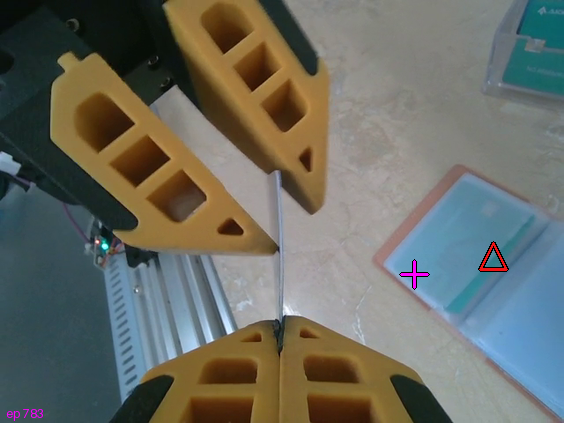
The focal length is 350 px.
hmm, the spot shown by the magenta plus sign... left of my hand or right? Right.
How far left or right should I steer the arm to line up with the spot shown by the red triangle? 144 mm to the right.
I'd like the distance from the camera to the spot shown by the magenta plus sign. 257 mm.
